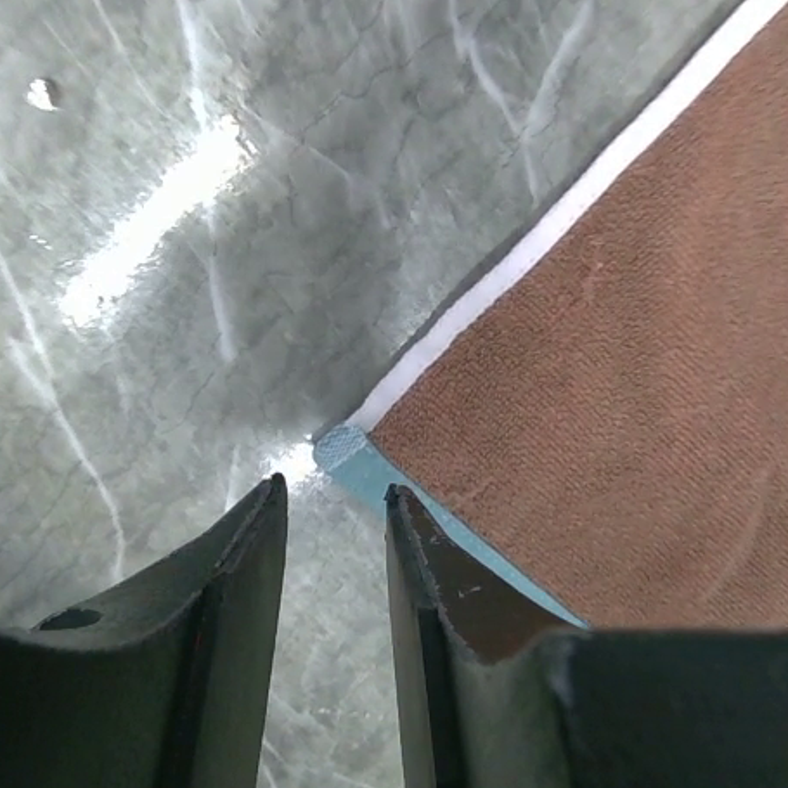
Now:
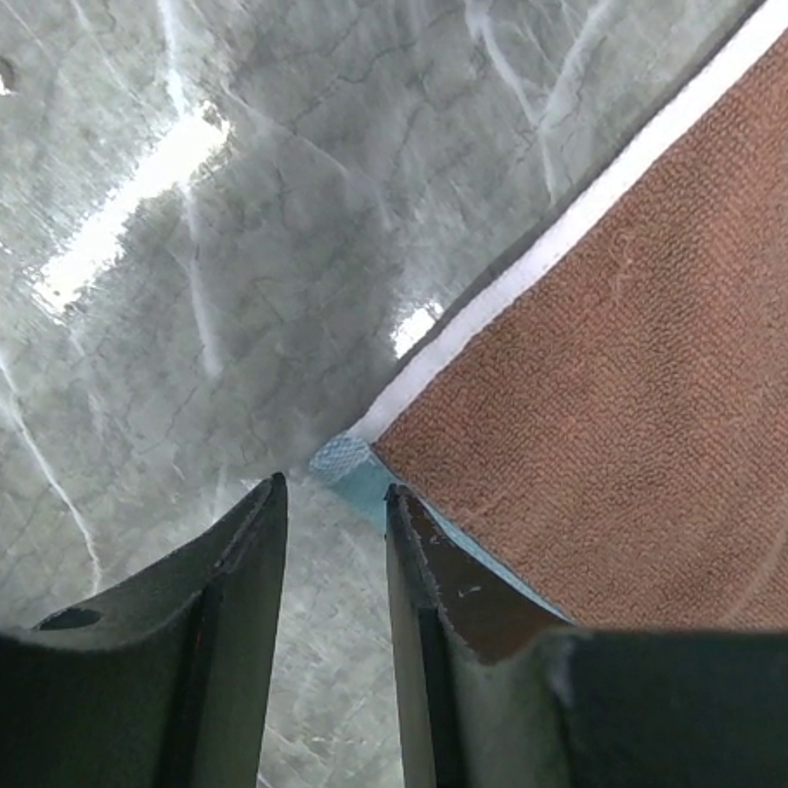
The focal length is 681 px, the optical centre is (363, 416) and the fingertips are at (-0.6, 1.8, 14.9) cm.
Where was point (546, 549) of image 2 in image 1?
[532, 533]
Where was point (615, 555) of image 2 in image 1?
[598, 538]
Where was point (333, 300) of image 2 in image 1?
[337, 292]
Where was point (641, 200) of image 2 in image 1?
[608, 209]
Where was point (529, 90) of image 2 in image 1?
[511, 103]
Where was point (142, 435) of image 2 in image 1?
[164, 416]
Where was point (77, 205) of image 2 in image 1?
[110, 206]
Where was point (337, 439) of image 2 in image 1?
[337, 428]
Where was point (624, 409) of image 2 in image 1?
[600, 400]
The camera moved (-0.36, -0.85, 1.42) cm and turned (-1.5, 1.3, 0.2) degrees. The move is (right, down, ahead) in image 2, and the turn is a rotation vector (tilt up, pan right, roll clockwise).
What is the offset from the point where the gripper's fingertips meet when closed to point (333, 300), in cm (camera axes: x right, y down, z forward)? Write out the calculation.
In image 1: (337, 292)
Lens distortion: small
Without the rotation = (337, 292) rotated by (1.5, -1.3, -0.2) degrees = (321, 273)
Parallax in y = 273 - 300 = -27 px
Pixels from centre = 273 - 416 = -143 px
Depth = (focal length × move down - pixels from centre × move ahead) / parallax = (681 × (-0.85) - (-143) × 1.42) / (-27) = (-578.85 - (-203.06)) / (-27) = -375.79 / (-27) = 13.9 cm
Right of the camera = (x - centre x) × depth / focal length = (333 - 363) × 13.9 / 681 = -0.6 cm
Down from the camera = (y - centre y) × depth / focal length = (300 - 416) × 13.9 / 681 = -2.4 cm
From the fingertips = (right, down, depth) - fingertips = (-0.6, -2.4, 13.9) - (-0.6, 1.8, 14.9) = (0.0, -4.2, -1.0) cm
Would closing now pinch that exact spot? no
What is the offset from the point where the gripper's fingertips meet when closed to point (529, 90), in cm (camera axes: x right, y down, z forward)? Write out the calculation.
In image 1: (511, 103)
Lens distortion: small
Without the rotation = (511, 103) rotated by (1.5, -1.3, -0.2) degrees = (496, 82)
Parallax in x = 496 - 529 = -33 px
Pixels from centre = 496 - 363 = 133 px
Depth = (focal length × move right - pixels from centre × move ahead) / parallax = (681 × (-0.36) - 133 × 1.42) / (-33) = (-245.16 - 188.86) / (-33) = -434.02 / (-33) = 13.2 cm
Right of the camera = (x - centre x) × depth / focal length = (529 - 363) × 13.2 / 681 = 3.2 cm
Down from the camera = (y - centre y) × depth / focal length = (90 - 416) × 13.2 / 681 = -6.3 cm
From the fingertips = (right, down, depth) - fingertips = (3.2, -6.3, 13.2) - (-0.6, 1.8, 14.9) = (3.8, -8.1, -1.7) cm
Would closing now pinch that exact spot? no
